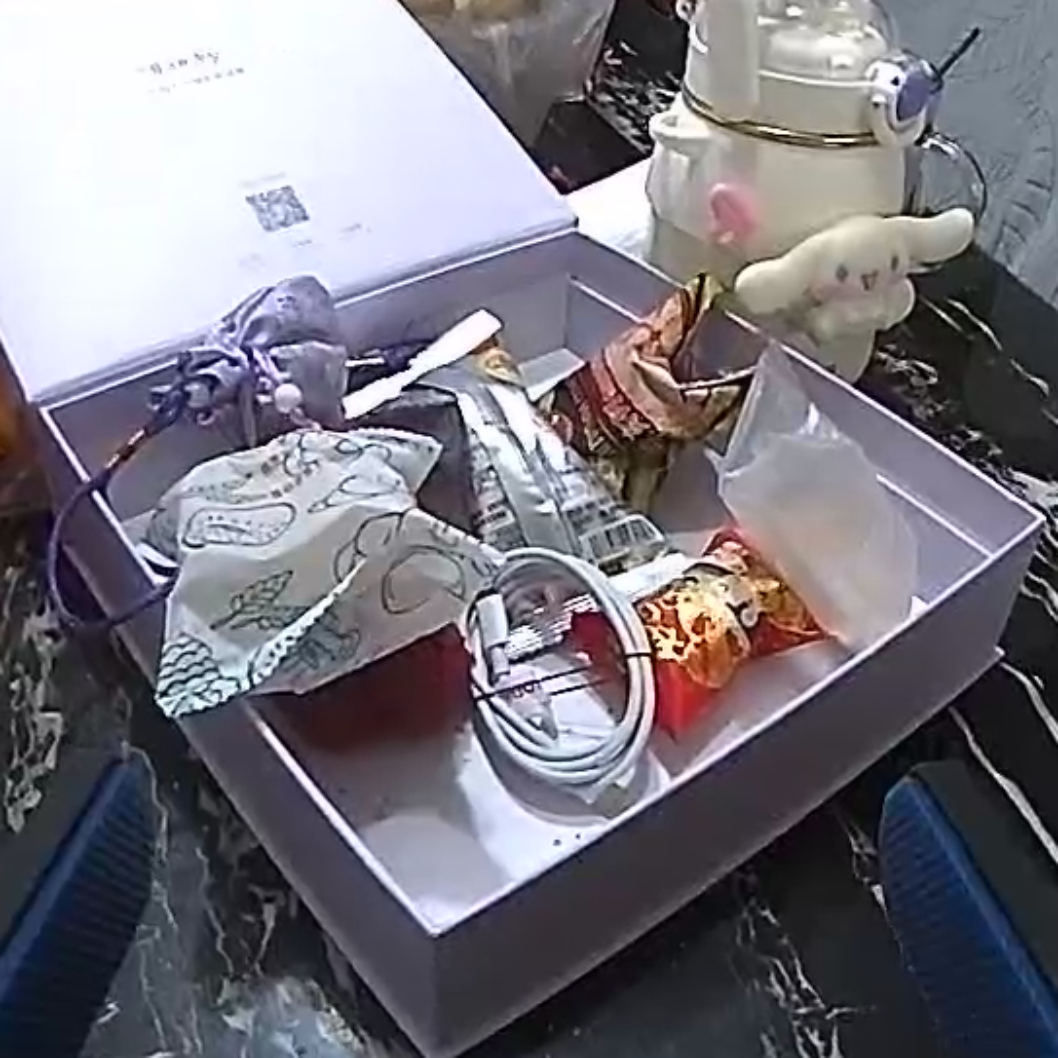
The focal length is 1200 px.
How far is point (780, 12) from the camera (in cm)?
39.2
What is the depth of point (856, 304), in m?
0.406
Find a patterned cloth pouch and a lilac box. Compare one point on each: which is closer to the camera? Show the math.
Patterned cloth pouch: at (299, 552), depth: about 26.5 cm
Lilac box: at (158, 86), depth: about 44.4 cm
Depths: 26.5 < 44.4
Answer: patterned cloth pouch
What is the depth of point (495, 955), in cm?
24.3
